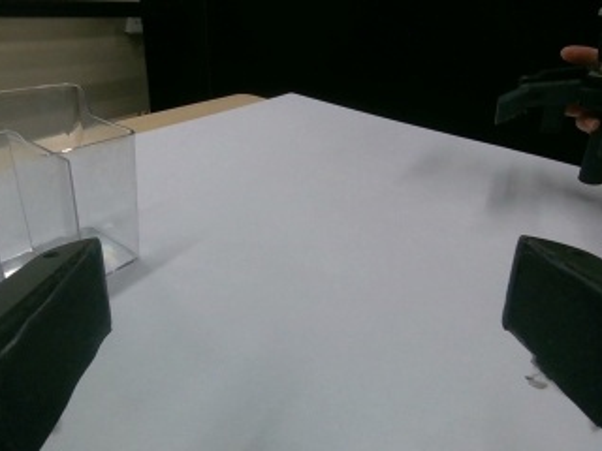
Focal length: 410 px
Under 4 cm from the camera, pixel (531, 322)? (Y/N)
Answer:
N
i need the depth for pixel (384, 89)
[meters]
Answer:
The depth is 1.265 m.
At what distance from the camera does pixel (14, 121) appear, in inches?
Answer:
I'd estimate 8.2 in.
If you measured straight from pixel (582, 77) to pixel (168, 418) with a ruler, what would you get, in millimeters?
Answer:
Estimated: 450 mm.
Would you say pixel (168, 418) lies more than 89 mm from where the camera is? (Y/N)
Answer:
Y
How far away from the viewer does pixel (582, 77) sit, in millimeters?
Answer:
401 mm, roughly.
